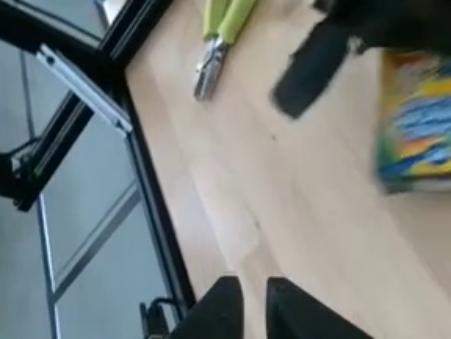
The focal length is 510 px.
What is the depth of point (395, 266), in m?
0.320
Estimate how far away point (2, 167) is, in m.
0.776
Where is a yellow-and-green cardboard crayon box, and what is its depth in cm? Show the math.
Position in the image: (448, 96)
Opposite edges: (447, 58), (447, 189)
Apparent span = 189 - 58 = 131 px
Physical span: about 7.8 cm
Depth = focal length * physical span / apparent span = 510 * 7.8 / 131 = 30.4 cm
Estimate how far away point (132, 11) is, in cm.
66.9
